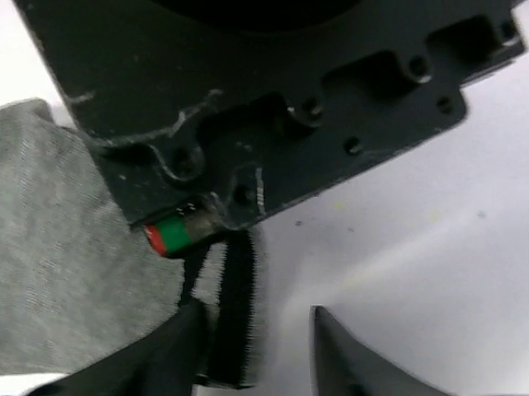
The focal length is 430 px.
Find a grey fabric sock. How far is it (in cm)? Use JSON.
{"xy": [42, 282], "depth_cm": 16.2}
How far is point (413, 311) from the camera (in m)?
0.179
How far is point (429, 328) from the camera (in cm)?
17.8
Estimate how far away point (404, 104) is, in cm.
7.9
